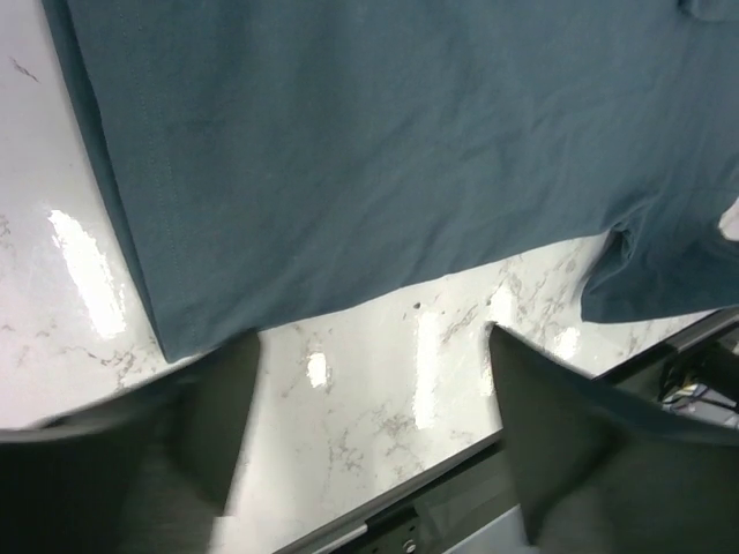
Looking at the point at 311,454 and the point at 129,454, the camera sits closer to the point at 129,454.
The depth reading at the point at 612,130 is 33.8 centimetres.
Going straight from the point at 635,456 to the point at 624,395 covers 2.9 centimetres.
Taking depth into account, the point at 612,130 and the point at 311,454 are 32.7 centimetres apart.
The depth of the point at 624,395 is 8.7 centimetres.
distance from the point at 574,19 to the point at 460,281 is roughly 18.1 centimetres
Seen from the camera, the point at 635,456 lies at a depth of 6.1 centimetres.
